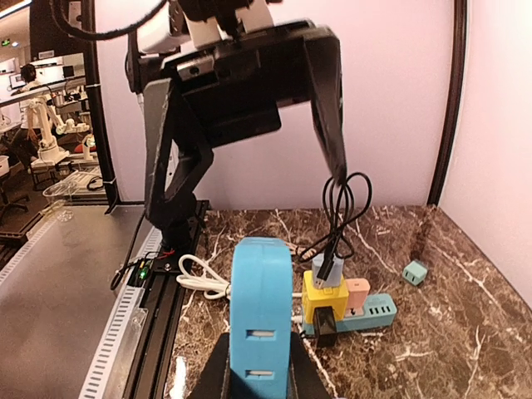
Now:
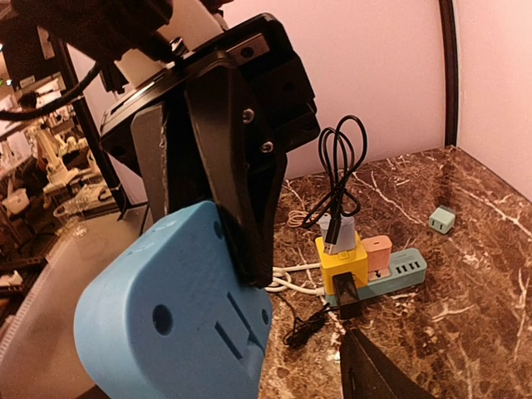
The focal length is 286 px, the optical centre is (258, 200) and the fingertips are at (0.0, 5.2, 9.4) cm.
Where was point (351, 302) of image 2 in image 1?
[329, 333]
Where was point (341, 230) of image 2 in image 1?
[332, 269]
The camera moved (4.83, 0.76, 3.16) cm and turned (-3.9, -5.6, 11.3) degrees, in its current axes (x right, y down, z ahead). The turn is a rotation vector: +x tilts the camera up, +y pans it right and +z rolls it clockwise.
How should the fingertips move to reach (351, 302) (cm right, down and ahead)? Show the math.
Same point in image 1: (329, 333)
Lens distortion: too large to triangulate
Estimated depth: about 30.6 cm
Right of the camera: about 10.8 cm
Down from the camera: about 11.9 cm
Offset = (right, down, depth) - fingertips = (10.8, 11.9, 30.6) - (0.0, 5.2, 9.4) = (10.8, 6.7, 21.2) cm
Would closing now pinch that exact spot? no
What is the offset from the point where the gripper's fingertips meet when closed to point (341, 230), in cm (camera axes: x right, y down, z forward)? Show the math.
Same point in image 1: (332, 269)
Lens distortion: small
Corrected for the turn = (332, 269) rotated by (3.9, 5.6, -11.3) degrees = (372, 232)
Shift in x = 372 - 341 = 31 px
Pixels from centre = 372 - 258 = 114 px
Depth = (focal length * move right - pixels from centre * move ahead) / shift = (286 * 4.83 - 114 * 3.16) / 31 = (1381.38 - 360.24) / 31 = 1021.14 / 31 = 32.9 cm
Right of the camera: about 9.9 cm
Down from the camera: about 3.6 cm
Offset = (right, down, depth) - fingertips = (9.9, 3.6, 32.9) - (0.0, 5.2, 9.4) = (9.9, -1.6, 23.5) cm
Would closing now pinch that exact spot? no
